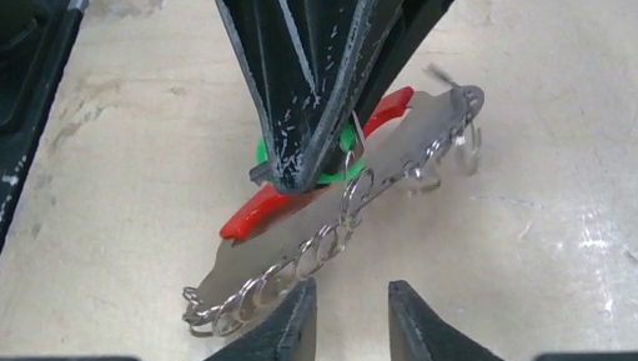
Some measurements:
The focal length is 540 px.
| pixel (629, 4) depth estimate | 12.0 in. |
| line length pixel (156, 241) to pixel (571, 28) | 10.3 in. |
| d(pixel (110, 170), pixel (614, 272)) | 10.8 in. |
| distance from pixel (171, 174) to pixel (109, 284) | 2.7 in. |
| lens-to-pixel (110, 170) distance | 13.0 in. |
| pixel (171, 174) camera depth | 12.4 in. |
